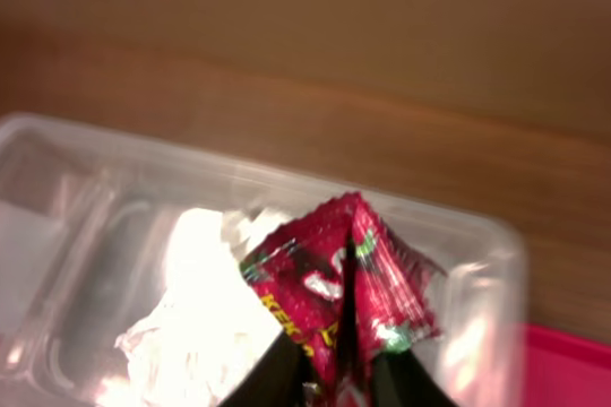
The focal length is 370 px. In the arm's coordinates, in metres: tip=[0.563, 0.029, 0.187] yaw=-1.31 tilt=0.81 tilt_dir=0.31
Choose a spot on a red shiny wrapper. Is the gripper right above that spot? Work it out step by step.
Red shiny wrapper: pixel (336, 276)
Where the gripper would land: (340, 334)
Error right in the picture ≈ 0.002 m
Error up in the picture ≈ 0.010 m
Picture right, in the arm's axes = (cos(yaw), sin(yaw)) = (cos(-1.31), sin(-1.31)) = (0.258, -0.966)
Picture up, in the arm's axes = (-sin(yaw), cos(yaw)) = (0.966, 0.258)
Move = error right × picture right + error up × picture up = 0.002 × (0.258, -0.966) + 0.010 × (0.966, 0.258) = (0.010, 0.001) m
Target = tip + move = (0.563, 0.029) + (0.010, 0.001) = (0.573, 0.030) m
Length of the move = √(0.010² + 0.001²) = 0.010 m
Lined up (within 0.02 m)? 0.010 < 0.02, so yes
